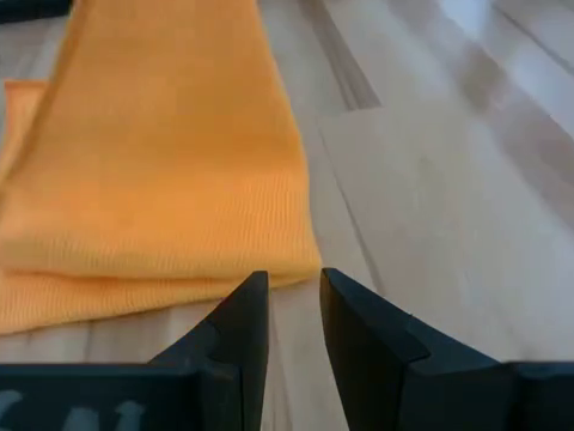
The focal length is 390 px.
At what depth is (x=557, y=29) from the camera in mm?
303

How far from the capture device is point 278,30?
0.318 metres

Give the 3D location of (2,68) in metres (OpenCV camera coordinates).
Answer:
(-0.236, -0.122, 0.302)

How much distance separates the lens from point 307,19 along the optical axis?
32.8cm

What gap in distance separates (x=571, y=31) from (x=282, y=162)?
0.262m

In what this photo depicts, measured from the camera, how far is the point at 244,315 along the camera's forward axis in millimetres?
75

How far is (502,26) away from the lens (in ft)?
1.013

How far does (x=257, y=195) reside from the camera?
0.589ft

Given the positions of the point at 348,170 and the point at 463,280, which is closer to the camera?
the point at 463,280

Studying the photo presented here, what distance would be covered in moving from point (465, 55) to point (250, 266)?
0.230 meters

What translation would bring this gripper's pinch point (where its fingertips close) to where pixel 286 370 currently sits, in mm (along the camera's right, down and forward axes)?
(-2, 38, 35)

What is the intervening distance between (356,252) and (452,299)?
43 millimetres

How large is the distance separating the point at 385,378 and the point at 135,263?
0.384 feet

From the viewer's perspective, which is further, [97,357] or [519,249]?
[519,249]

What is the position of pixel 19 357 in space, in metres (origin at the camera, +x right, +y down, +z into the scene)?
(-0.109, 0.058, 0.148)

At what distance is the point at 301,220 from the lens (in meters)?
0.177

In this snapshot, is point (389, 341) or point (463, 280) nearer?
point (389, 341)

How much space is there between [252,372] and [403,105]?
0.220m

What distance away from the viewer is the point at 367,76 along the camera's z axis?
0.891ft

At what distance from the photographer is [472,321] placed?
0.514 feet

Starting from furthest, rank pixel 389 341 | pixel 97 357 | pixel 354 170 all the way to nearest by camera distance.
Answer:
pixel 354 170
pixel 97 357
pixel 389 341

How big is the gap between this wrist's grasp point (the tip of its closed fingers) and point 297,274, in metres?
0.055

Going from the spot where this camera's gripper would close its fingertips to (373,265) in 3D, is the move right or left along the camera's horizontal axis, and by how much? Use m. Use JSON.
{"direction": "right", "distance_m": 0.037}

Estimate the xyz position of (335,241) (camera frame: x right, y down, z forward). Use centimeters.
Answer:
(2.2, 1.2, 18.2)

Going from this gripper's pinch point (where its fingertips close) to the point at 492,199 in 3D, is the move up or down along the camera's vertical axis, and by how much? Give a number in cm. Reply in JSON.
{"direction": "up", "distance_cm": 2.8}

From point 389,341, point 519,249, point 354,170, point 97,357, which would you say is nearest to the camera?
point 389,341

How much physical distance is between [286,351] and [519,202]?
0.442ft
